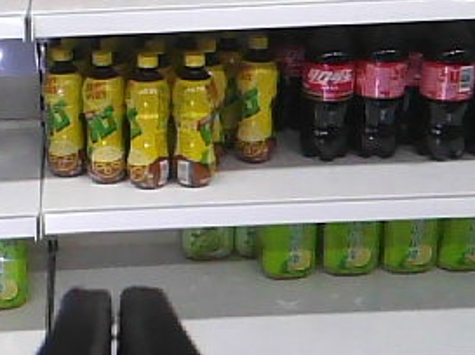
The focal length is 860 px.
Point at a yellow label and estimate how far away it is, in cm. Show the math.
Position in the image: (258, 80)
Edge pixels: (257, 63), (257, 141)
Size in the image = 141 - 63 = 78 px
Actual size ~ 10.8 cm
Distance from the camera = focal length * actual size / size in the image = 860 * 10.8 / 78 = 119.1 cm
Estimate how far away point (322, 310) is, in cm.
126.1
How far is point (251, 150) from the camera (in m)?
1.185
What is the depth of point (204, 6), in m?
1.011
